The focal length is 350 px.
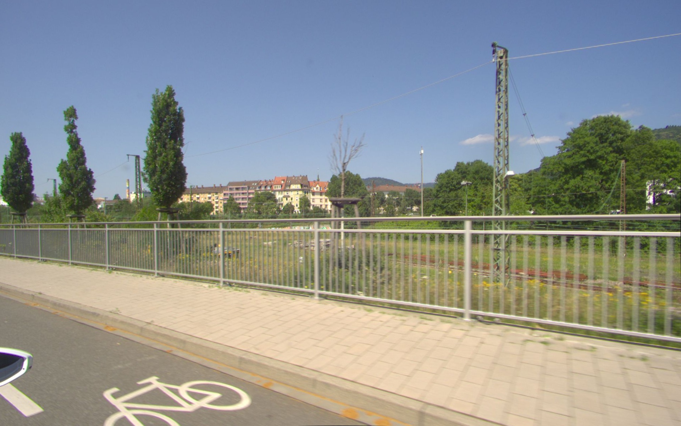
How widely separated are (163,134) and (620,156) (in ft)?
273

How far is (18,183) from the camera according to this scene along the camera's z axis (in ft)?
62.0

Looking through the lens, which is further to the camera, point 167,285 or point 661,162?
point 661,162

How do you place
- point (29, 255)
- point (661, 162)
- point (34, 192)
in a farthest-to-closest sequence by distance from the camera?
point (661, 162) > point (34, 192) > point (29, 255)

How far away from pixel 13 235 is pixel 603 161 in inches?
3370

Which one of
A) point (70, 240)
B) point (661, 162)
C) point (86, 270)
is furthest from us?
point (661, 162)

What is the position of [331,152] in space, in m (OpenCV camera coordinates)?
(-0.21, -1.40, 7.61)

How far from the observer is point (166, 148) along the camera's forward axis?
11.7m

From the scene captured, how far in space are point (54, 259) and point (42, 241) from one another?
0.82 m

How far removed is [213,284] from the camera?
7.37m

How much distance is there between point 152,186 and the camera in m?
11.2

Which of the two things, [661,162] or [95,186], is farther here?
[661,162]

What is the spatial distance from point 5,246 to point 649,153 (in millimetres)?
83866

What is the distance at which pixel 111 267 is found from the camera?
386 inches

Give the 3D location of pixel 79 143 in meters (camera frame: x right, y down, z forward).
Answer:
(-11.63, -3.26, 15.50)

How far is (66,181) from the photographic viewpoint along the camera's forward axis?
1529 cm

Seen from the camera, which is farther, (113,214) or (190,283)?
(113,214)

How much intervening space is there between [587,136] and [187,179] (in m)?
80.1

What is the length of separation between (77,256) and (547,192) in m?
80.4

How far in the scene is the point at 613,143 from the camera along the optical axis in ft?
222

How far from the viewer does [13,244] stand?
14.0m

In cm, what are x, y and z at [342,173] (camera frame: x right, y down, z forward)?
(3, -99, 775)

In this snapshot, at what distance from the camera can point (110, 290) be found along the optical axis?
277 inches
